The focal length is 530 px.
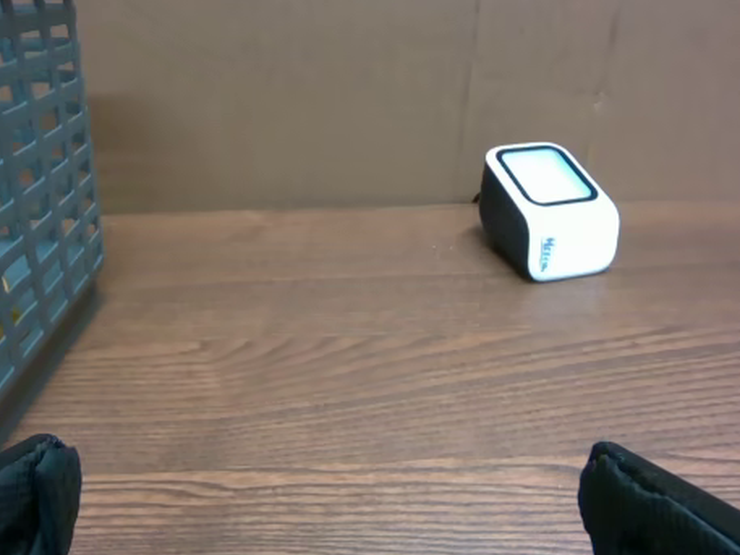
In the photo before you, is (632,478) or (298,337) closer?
(632,478)

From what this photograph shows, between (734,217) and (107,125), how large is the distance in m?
0.697

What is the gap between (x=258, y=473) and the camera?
0.954ft

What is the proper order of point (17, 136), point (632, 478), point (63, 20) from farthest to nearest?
point (63, 20), point (17, 136), point (632, 478)

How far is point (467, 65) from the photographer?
56.3 cm

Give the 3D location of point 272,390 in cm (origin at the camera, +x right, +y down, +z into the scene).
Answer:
(-6.6, 7.6, 34.9)

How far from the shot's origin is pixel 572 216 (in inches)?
18.21

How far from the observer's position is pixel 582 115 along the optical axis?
0.603m

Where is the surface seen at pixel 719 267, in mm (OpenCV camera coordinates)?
(320, -9, 509)

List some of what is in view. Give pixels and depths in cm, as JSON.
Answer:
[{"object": "scanner", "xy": [549, 212], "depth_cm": 46.0}]

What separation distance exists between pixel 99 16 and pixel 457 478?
533mm

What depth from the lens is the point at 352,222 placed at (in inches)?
23.11

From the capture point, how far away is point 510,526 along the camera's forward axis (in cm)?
27.0

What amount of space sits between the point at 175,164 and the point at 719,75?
0.603 meters

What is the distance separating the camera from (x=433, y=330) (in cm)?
41.3

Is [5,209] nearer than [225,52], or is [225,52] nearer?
[5,209]

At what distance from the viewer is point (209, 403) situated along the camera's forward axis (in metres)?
0.336

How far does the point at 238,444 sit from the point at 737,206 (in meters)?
0.623
